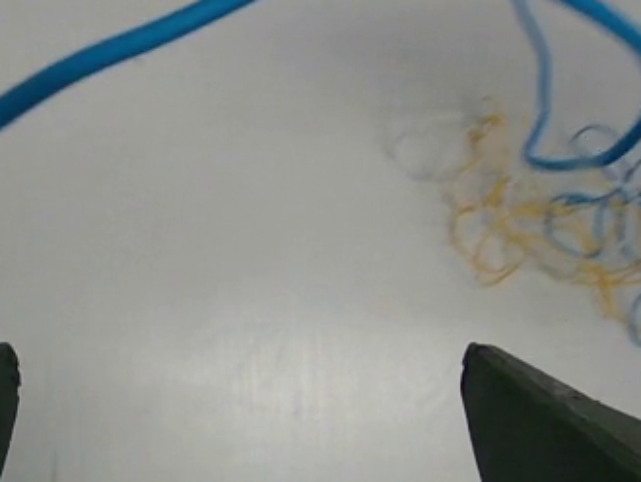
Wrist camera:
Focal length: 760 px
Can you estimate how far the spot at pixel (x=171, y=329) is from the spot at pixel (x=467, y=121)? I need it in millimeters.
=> 212 mm.
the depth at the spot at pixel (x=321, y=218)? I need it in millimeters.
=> 430 mm.
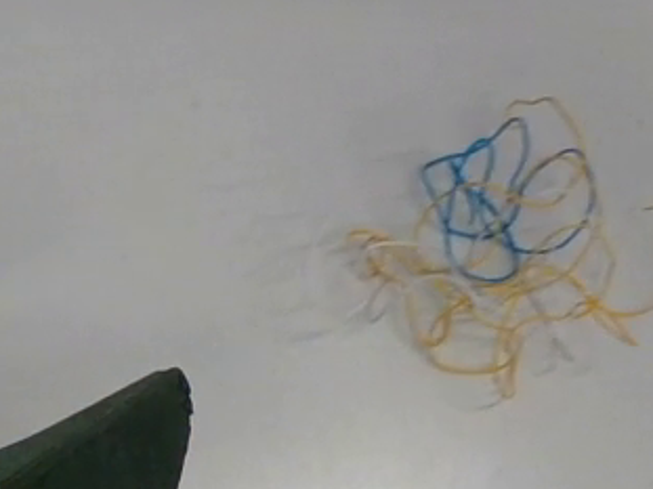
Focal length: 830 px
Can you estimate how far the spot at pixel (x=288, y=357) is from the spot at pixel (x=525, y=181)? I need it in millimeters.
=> 162 mm.
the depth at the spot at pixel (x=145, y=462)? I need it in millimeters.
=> 130 mm.
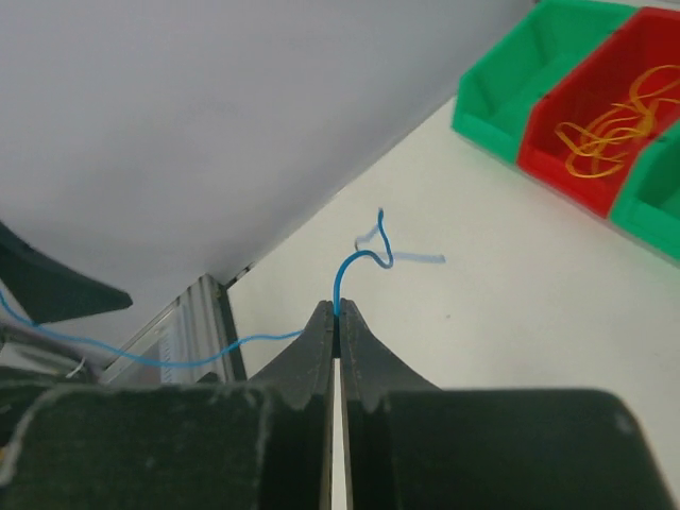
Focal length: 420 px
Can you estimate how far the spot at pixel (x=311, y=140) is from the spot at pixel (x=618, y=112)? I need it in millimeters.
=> 411 mm.
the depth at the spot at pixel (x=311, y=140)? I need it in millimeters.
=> 661 mm.
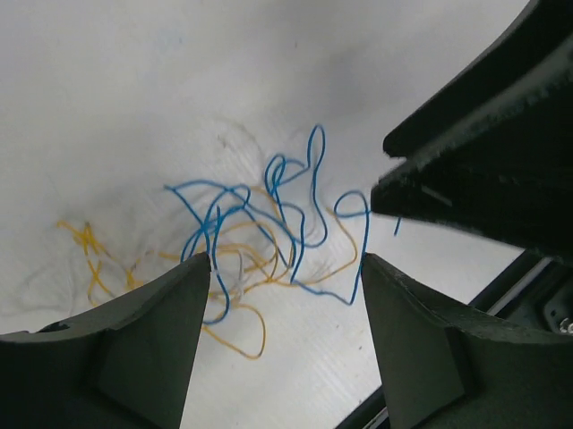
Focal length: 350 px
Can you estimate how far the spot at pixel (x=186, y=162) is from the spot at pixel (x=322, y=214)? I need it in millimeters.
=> 104 mm.
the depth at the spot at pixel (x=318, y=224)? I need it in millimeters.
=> 262 mm.
